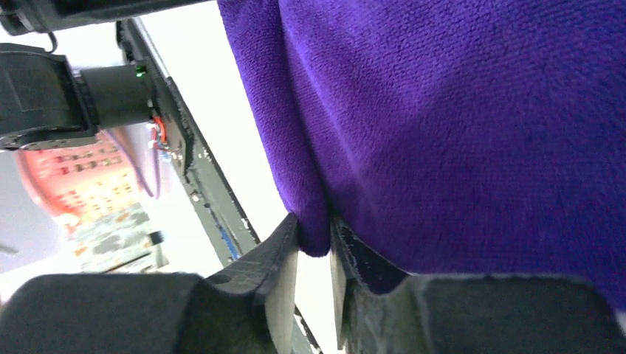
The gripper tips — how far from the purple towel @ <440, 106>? 81mm
